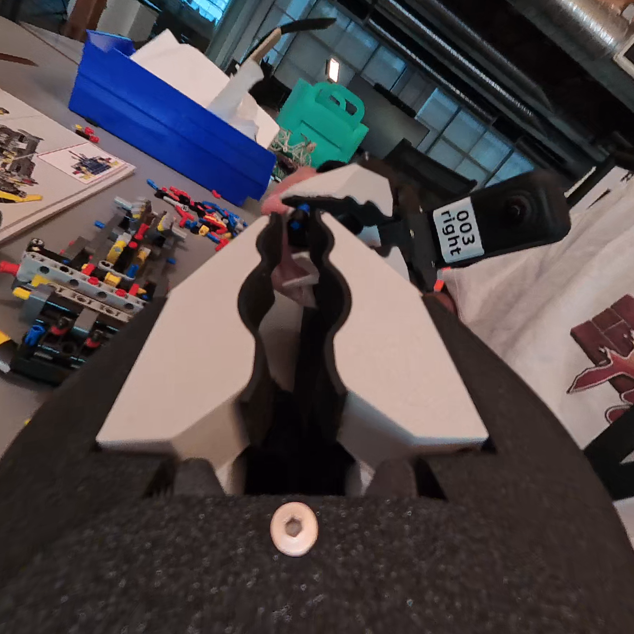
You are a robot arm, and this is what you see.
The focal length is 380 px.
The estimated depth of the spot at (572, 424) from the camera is 27.5cm.
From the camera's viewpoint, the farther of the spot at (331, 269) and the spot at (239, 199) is the spot at (239, 199).
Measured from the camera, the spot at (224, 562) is 5.1cm away.
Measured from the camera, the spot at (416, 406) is 7.4cm away.
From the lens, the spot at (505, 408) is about 7.4cm away.
